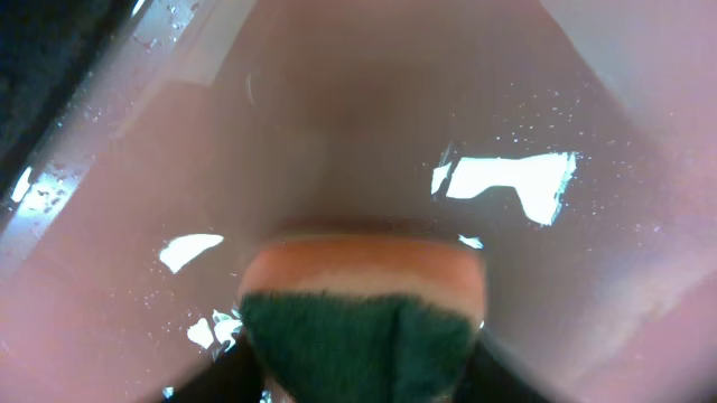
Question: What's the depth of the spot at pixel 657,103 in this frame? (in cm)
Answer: About 8.1 centimeters.

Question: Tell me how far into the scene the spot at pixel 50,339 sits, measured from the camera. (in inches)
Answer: About 3.9 inches.

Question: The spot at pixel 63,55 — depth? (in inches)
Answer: About 2.9 inches.

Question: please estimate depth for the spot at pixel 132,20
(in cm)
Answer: About 7.8 centimeters.

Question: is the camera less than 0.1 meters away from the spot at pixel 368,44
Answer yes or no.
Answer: Yes.

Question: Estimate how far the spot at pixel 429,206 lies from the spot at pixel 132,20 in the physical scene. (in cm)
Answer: About 7.8 centimeters.

